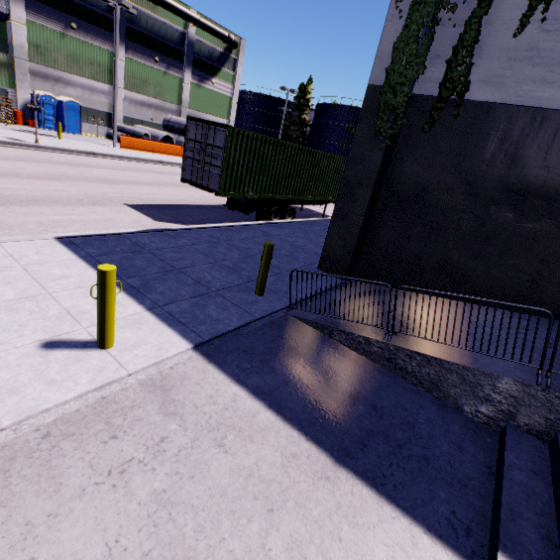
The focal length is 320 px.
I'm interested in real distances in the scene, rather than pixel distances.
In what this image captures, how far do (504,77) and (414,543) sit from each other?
8.26m

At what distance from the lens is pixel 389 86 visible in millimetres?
7105

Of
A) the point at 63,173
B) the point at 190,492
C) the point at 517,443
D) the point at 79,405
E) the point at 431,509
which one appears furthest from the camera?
the point at 63,173

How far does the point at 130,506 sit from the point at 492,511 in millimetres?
3687

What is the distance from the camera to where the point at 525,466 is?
378 cm

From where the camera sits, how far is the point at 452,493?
11.6ft

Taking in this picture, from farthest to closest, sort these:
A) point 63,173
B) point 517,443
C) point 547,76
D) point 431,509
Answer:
point 63,173
point 547,76
point 517,443
point 431,509

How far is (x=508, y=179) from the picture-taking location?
665 centimetres

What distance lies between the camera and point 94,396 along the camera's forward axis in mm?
3784

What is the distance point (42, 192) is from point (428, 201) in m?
12.7

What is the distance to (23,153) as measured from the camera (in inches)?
683

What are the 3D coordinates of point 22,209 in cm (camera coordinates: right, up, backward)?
(-750, 206, -954)

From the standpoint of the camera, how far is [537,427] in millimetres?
4247

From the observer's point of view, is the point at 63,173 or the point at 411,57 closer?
the point at 411,57

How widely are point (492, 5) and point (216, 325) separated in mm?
8495

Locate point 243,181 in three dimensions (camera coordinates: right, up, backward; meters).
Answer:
(-1.39, 3.78, -12.20)

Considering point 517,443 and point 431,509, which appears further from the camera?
point 517,443

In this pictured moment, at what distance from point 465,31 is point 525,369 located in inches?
274

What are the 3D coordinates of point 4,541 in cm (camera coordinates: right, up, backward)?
(-203, -193, -246)

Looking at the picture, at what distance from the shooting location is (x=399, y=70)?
691 cm

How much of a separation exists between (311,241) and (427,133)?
18.9ft

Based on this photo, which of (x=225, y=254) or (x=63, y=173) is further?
(x=63, y=173)

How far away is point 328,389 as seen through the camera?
15.5ft
